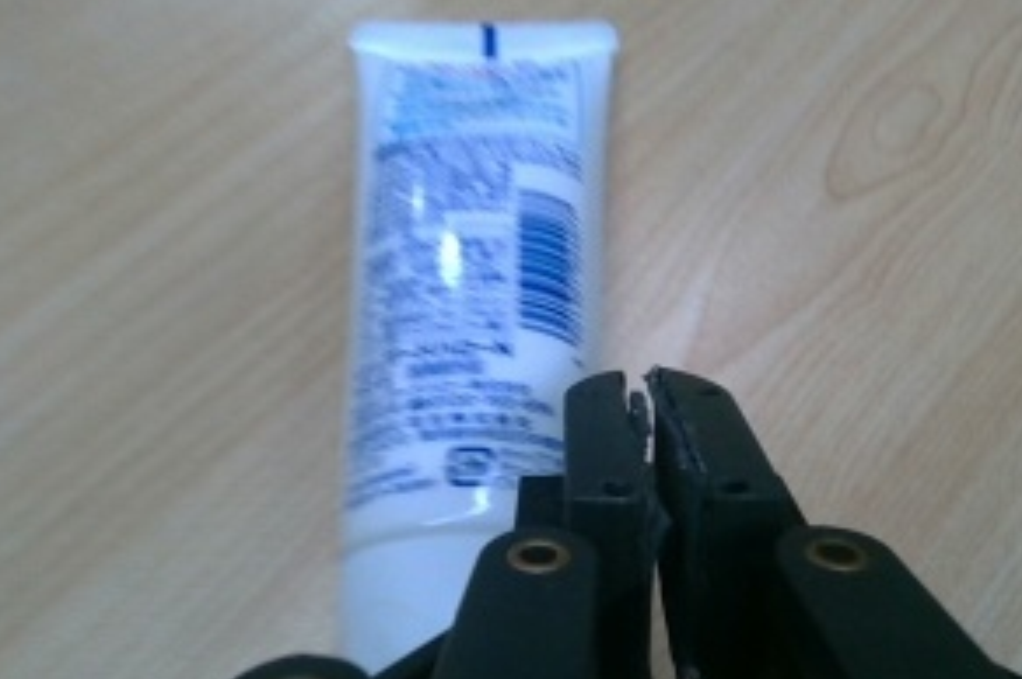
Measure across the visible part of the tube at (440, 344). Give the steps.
Physical size ≈ 4.0 cm
Edge pixels: (352, 343), (596, 348)
Size in pixels = √((596 - 352)² + (348 - 343)²) = 244 px
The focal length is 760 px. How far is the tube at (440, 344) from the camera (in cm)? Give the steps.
Depth = focal length · physical size / size in pixels = 760 · 4.0 / 244 = 12.5 cm
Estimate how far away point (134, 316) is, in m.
0.155
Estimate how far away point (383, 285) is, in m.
0.125
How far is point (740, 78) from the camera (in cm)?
18.5
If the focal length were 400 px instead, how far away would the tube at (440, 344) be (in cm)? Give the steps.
Depth = focal length · physical size / size in pixels = 400 · 4.0 / 244 = 6.6 cm
